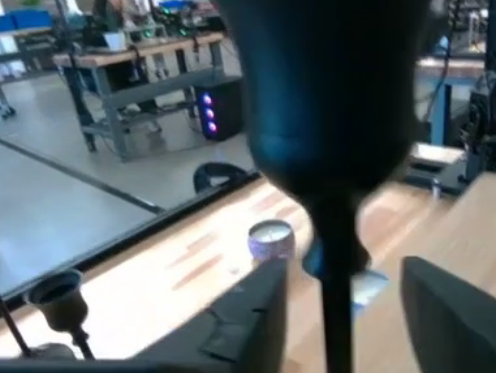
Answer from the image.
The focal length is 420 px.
How long is a straight line from the fingertips to the small black metal candlestick holder near x=55, y=295? Reply in plain English.
Answer: roughly 23.1 centimetres
